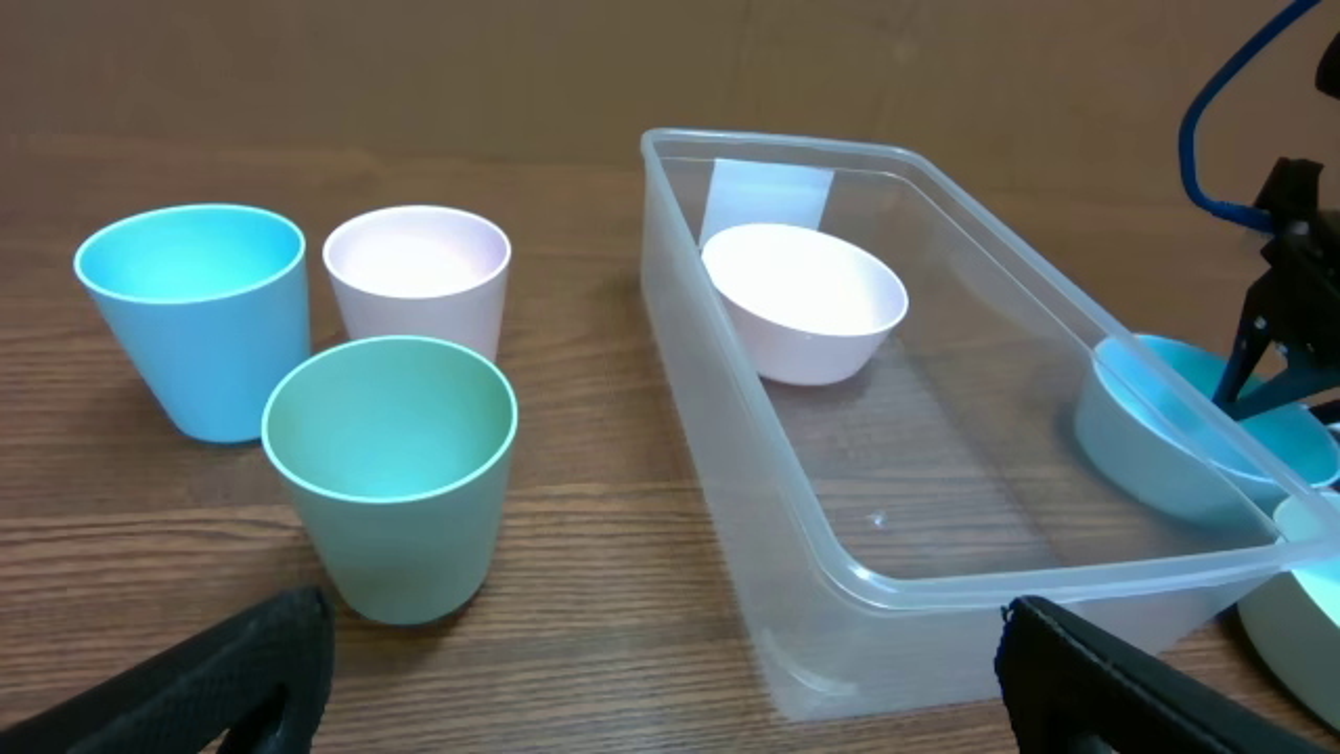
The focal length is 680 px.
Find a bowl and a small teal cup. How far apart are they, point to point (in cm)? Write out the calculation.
Bowl: at (811, 294), depth: about 43.6 cm
Small teal cup: at (193, 273), depth: about 29.5 cm
Difference in the image plane: about 29.9 cm
Depth difference = 43.6 - 29.5 = 14.1 cm
Straight-line distance = sqrt(difference in the image plane^2 + depth difference^2) = sqrt(29.9^2 + 14.1^2) = 33.1 cm
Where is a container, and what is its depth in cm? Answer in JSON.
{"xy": [909, 499], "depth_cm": 33.7}
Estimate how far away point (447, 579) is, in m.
0.231
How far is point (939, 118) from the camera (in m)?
0.633
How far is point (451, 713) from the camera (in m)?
0.227
